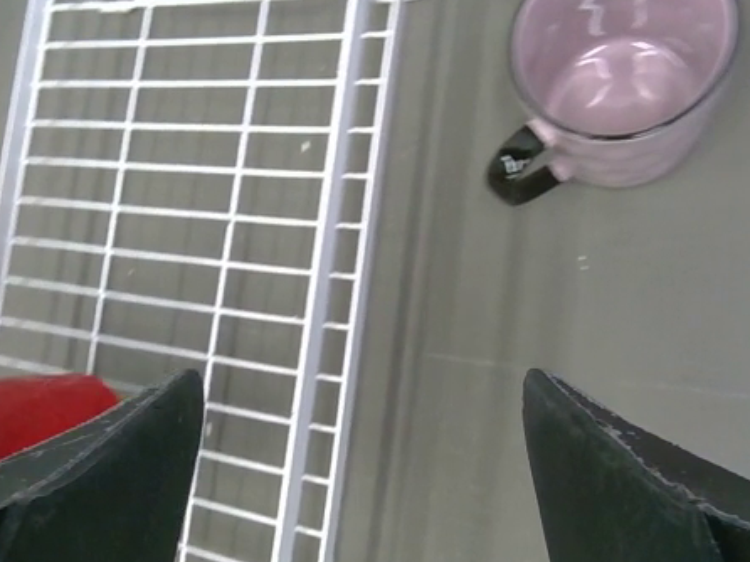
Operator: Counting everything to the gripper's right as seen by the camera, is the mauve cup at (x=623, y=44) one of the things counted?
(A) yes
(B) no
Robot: A
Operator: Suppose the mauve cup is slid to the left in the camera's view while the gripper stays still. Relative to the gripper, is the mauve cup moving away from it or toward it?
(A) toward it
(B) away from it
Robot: A
